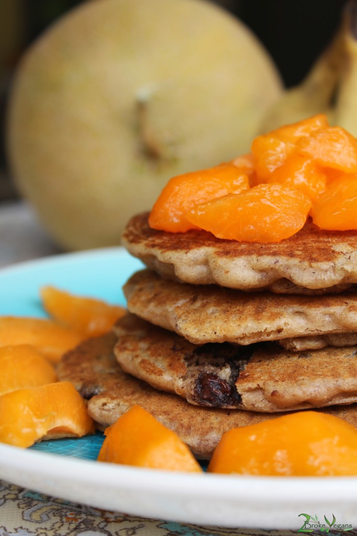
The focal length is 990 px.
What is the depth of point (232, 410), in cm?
28.5
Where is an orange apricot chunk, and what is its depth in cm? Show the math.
Position in the image: (254, 214)
Edge pixels: (189, 220), (309, 208)
Apparent size = √((309 − 189)² + (220 − 208)²) = 121 px
True size ≈ 3.5 cm
Depth = focal length × true size / apparent size = 990 × 3.5 / 121 = 28.6 cm
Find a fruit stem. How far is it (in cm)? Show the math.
Position in the image: (147, 132)
Edge pixels: (138, 97), (155, 159)
Apparent size = √((155 − 138)² + (159 − 97)²) = 64 px
True size ≈ 3.0 cm
Depth = focal length × true size / apparent size = 990 × 3.0 / 64 = 46.4 cm
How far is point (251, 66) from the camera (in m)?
0.483
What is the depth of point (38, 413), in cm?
28.2
